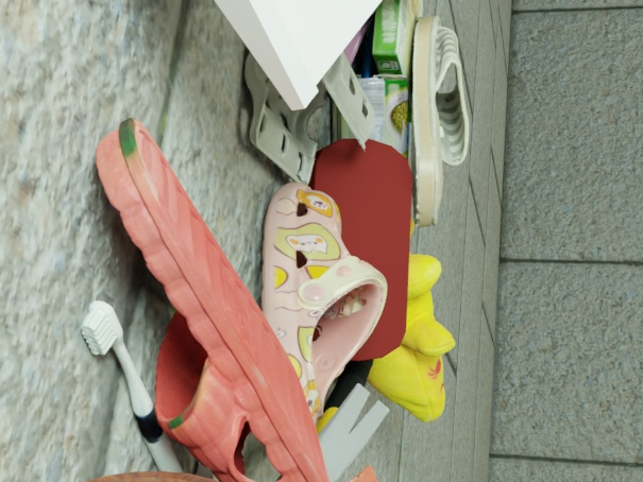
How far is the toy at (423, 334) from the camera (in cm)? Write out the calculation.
Edges: (440, 264), (393, 402)
Actual span parallel to the image plane ≈ 13.7 cm
Apparent span = sqrt((440 - 393)^2 + (402 - 264)^2) = 146 px
Focal length ≈ 980 px
Distance = focal length * actual span / apparent span = 980 * 13.7 / 146 = 92.0 cm
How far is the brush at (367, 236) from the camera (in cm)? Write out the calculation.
Edges: (354, 140), (354, 360)
Actual span parallel to the image plane ≈ 17.4 cm
Apparent span = 360 - 140 = 220 px
Distance = focal length * actual span / apparent span = 980 * 17.4 / 220 = 77.5 cm
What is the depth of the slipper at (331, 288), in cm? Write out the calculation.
Edges: (289, 183), (317, 420)
Actual span parallel to the image plane ≈ 15.9 cm
Apparent span = sqrt((317 - 289)^2 + (420 - 183)^2) = 239 px
Distance = focal length * actual span / apparent span = 980 * 15.9 / 239 = 65.2 cm
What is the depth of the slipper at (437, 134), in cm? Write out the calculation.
Edges: (434, 15), (434, 225)
Actual span parallel to the image plane ≈ 18.9 cm
Apparent span = 225 - 15 = 210 px
Distance = focal length * actual span / apparent span = 980 * 18.9 / 210 = 88.2 cm
